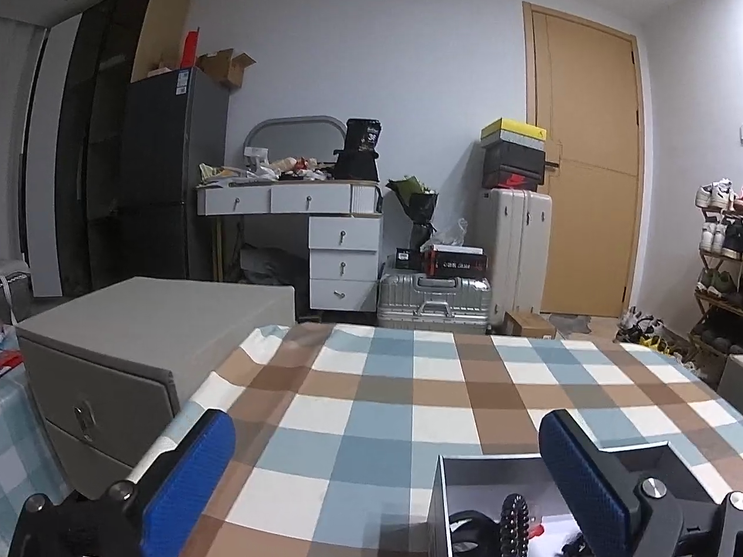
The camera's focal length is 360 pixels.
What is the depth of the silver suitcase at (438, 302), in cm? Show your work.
Physical size: about 46.8 cm
Endpoints: (379, 297), (489, 308)
Apparent size = sqrt((489 - 379)^2 + (308 - 297)^2) = 111 px
Distance from the camera = focal length * physical size / apparent size = 360 * 46.8 / 111 = 151.8 cm
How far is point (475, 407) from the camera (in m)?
0.373
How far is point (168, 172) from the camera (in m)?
1.548
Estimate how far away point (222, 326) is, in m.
0.436
